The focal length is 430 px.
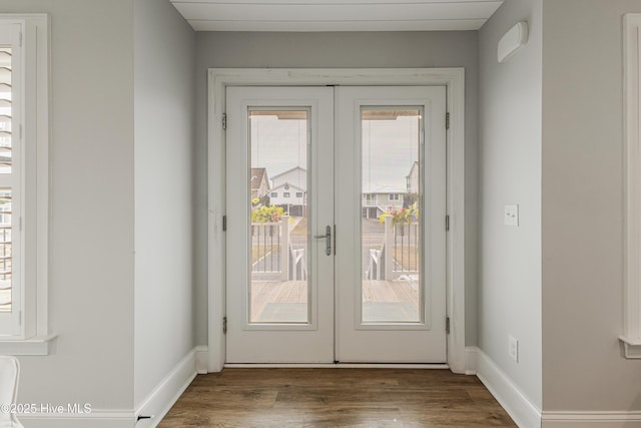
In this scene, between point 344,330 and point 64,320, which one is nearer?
point 64,320

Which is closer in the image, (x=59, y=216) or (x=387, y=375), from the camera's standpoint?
(x=59, y=216)

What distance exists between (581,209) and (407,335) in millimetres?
1526

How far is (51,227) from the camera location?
2137mm

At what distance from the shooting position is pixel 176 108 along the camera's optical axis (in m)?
2.72

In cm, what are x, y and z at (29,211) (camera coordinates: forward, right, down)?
(211, -143, -1)

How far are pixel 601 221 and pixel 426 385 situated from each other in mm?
1495

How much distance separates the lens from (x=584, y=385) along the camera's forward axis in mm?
2174

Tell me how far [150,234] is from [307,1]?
5.41 ft

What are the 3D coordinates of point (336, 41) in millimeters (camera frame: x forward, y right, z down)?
(3082, 111, -1235)

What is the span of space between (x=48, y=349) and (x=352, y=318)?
1.90m

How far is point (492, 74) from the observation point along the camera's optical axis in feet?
9.27

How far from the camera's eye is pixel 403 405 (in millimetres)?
2592

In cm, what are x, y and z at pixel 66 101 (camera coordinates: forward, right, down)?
(214, -126, -56)

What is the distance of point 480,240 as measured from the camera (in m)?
3.04

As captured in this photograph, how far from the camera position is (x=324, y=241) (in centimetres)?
318

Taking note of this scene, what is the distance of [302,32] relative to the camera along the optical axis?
3.08 meters

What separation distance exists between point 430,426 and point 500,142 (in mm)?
1719

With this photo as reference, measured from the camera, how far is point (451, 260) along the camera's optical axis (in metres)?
3.11

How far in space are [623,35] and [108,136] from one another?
8.58 ft

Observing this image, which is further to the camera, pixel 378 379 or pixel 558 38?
pixel 378 379
